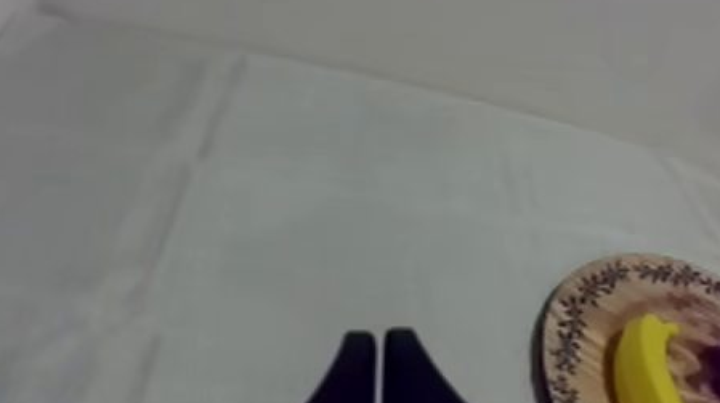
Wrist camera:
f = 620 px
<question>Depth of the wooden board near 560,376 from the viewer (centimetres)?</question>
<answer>about 37.8 centimetres</answer>
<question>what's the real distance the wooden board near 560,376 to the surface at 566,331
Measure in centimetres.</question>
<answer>about 4.5 centimetres</answer>
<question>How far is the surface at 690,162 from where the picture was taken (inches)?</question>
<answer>about 28.8 inches</answer>
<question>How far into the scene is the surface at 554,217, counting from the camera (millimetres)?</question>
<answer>about 546 millimetres</answer>
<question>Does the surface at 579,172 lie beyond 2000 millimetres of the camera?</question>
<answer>no</answer>
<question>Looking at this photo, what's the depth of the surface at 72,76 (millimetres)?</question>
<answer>about 537 millimetres</answer>
